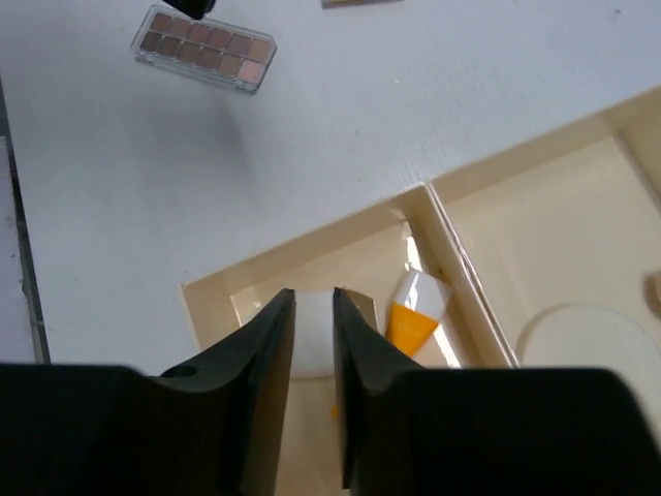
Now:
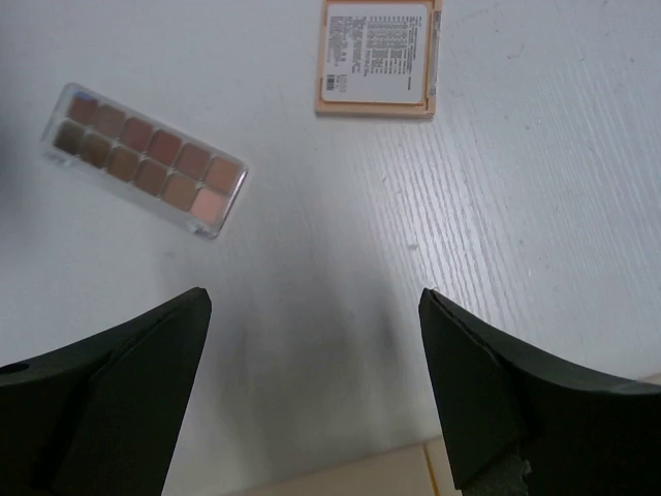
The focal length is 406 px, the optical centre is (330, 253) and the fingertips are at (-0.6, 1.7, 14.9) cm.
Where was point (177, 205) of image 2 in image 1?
[227, 73]
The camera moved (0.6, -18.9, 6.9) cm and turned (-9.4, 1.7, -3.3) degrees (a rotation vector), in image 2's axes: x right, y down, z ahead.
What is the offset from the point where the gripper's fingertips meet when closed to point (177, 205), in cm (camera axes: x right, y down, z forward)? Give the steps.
In image 1: (227, 73)
Lens distortion: small
With the camera's turn undone = (227, 73) rotated by (9.4, -1.7, 3.3) degrees = (217, -23)
Parallax in y = -23 - 205 = -228 px
Pixels from centre = -23 - 253 = -276 px
Depth = (focal length × move down - pixels from centre × move ahead) / parallax = (406 × (-18.9) - (-276) × 6.9) / (-228) = (-7673.4 - (-1904.4)) / (-228) = -5769 / (-228) = 25.3 cm
Right of the camera = (x - centre x) × depth / focal length = (177 - 330) × 25.3 / 406 = -9.5 cm
Down from the camera = (y - centre y) × depth / focal length = (205 - 253) × 25.3 / 406 = -3.0 cm
Offset = (right, down, depth) - fingertips = (-9.5, -3.0, 25.3) - (-0.6, 1.7, 14.9) = (-8.9, -4.7, 10.4) cm
Between the fingers? no
